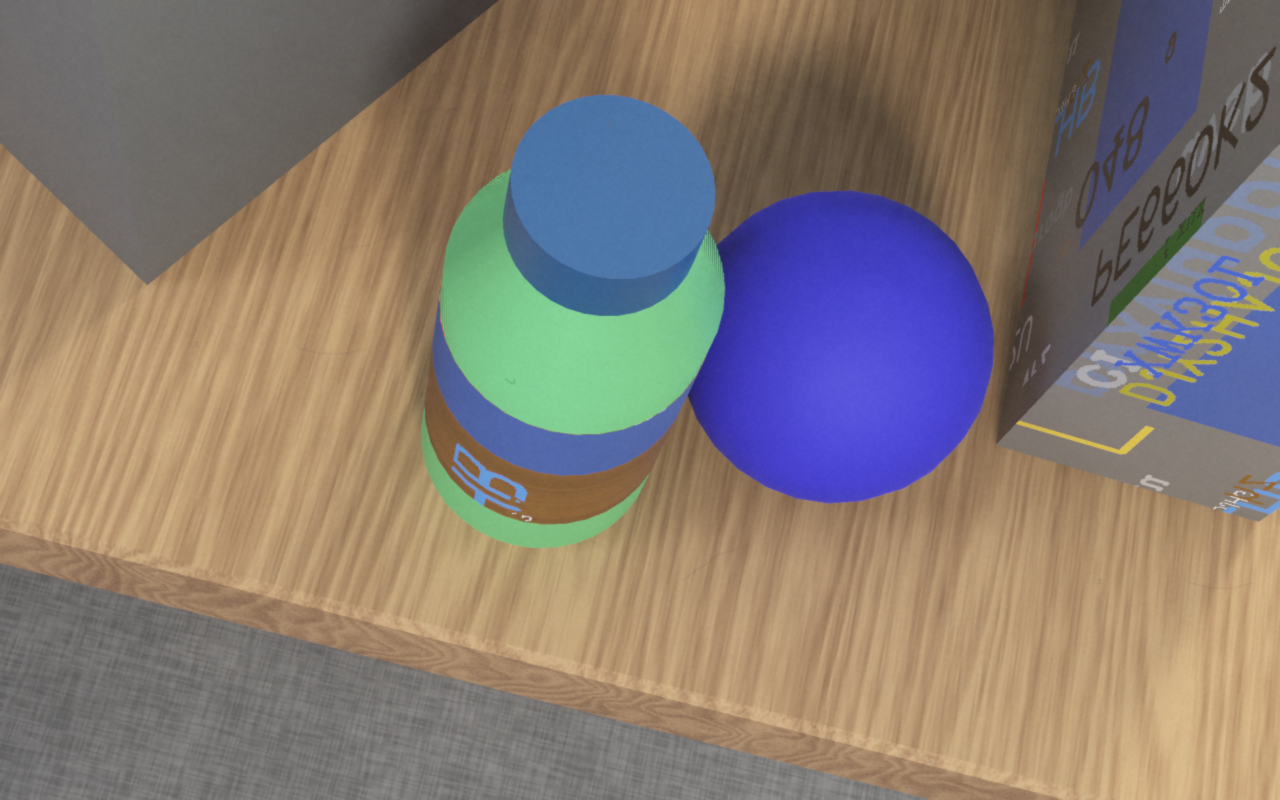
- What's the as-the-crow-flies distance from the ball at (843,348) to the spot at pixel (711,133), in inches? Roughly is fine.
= 4
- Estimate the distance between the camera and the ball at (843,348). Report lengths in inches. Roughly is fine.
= 13
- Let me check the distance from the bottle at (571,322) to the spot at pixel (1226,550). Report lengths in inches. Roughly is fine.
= 7
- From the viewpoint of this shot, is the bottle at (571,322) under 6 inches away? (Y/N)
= N
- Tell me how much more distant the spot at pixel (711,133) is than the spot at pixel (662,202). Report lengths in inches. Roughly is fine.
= 5
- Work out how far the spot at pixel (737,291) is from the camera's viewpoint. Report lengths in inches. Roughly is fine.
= 13
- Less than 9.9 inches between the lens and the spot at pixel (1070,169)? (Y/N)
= N
